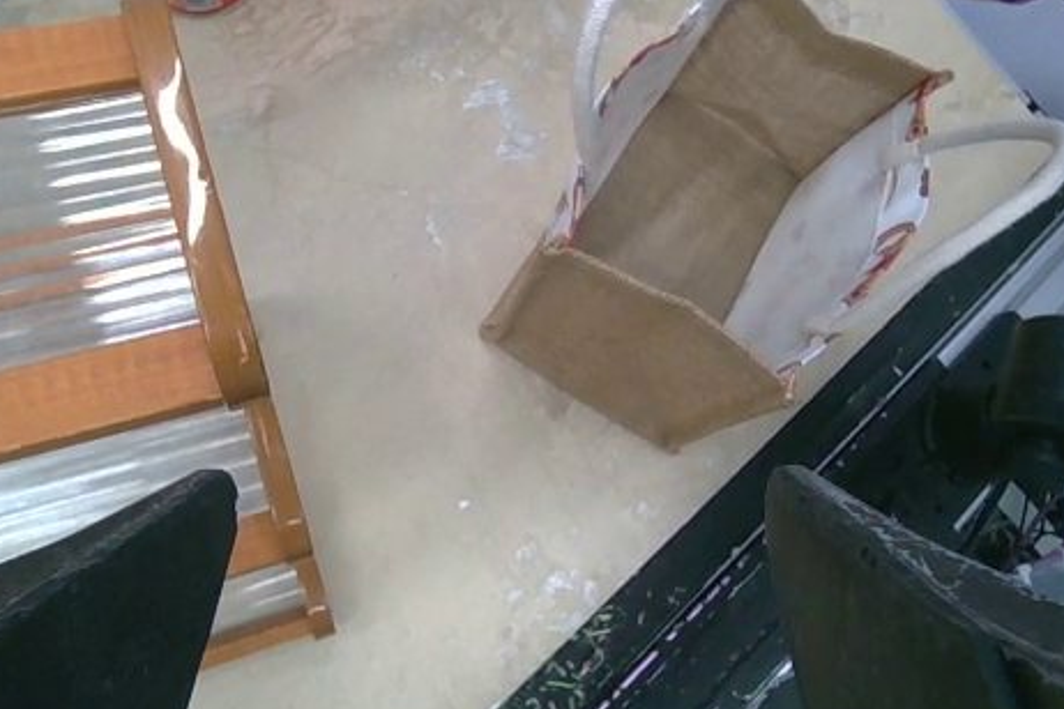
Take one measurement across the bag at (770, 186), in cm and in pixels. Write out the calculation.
Actual size ~ 24.4 cm
Edges: (628, 426), (856, 42)
Apparent size = sqrt((856 - 628)**2 + (426 - 42)**2) = 447 px
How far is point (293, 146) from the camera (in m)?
0.534
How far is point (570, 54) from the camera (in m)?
0.596
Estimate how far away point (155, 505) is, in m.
0.127
